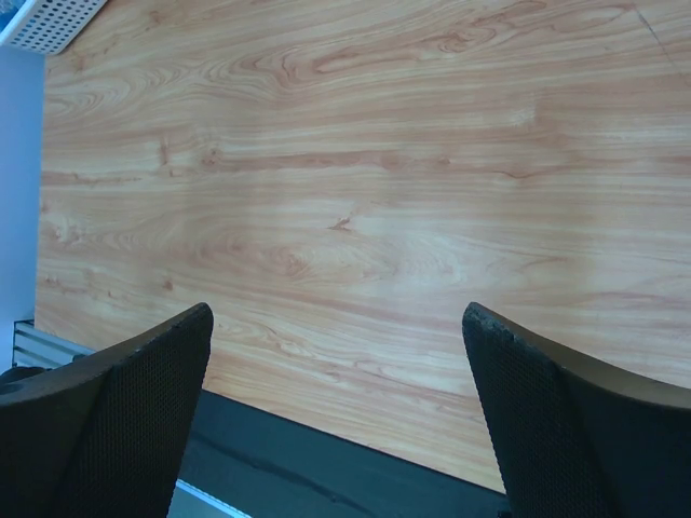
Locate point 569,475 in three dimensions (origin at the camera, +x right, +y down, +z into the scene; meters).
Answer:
(0.046, 0.044, 0.083)

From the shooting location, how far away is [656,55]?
0.28 meters

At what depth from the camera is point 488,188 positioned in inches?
13.00

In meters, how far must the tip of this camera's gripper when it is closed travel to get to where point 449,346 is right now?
0.22

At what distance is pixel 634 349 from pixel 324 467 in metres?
0.29

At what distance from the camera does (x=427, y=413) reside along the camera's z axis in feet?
1.17

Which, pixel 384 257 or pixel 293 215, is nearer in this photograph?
pixel 384 257

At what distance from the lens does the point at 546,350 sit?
0.326ft

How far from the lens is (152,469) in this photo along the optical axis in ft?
0.34

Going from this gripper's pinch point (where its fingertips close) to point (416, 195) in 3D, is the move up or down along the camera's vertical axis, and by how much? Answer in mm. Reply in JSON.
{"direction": "up", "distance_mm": 73}

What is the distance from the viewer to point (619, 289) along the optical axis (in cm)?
28.6

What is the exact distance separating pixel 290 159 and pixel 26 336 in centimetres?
61.5

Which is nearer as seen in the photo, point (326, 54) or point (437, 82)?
point (437, 82)

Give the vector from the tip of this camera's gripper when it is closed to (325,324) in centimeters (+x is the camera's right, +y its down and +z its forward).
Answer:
(-1.4, 4.5, 25.9)

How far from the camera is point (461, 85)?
0.34 m

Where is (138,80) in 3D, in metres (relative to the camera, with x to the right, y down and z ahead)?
(-0.273, -0.239, 0.558)

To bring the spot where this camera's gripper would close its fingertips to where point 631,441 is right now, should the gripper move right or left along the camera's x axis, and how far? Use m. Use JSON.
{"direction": "right", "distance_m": 0.046}

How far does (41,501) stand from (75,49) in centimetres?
76.7

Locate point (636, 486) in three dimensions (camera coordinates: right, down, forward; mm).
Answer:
(46, 36, 64)

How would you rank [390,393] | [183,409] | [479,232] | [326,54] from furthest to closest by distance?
[326,54], [390,393], [479,232], [183,409]

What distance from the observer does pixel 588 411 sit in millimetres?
76

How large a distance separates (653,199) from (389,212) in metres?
0.19

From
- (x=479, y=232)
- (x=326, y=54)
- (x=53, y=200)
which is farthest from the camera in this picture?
(x=53, y=200)

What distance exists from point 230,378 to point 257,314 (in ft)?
0.28

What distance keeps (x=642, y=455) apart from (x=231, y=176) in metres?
0.46

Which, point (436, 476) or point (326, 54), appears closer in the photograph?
point (436, 476)

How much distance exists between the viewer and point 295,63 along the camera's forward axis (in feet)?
1.40
